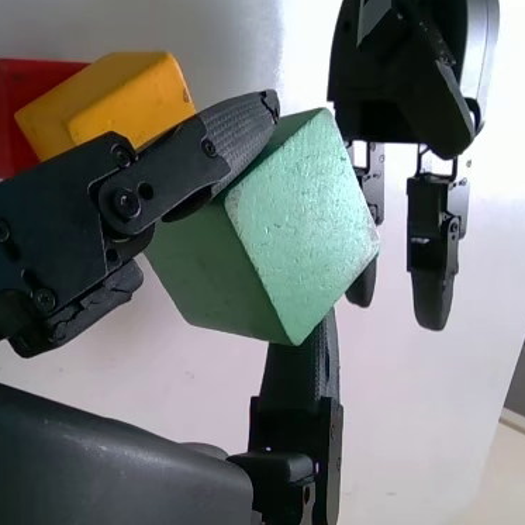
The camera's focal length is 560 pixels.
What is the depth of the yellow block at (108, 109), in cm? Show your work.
True size ≈ 6.1 cm
Edges: (37, 152), (178, 68)
Apparent size = sqrt((178 - 37)^2 + (152 - 68)^2) = 164 px
Distance from the camera = focal length * true size / apparent size = 560 * 6.1 / 164 = 20.8 cm
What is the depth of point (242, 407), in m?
0.436
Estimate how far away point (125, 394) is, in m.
0.361
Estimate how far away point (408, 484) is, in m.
0.672
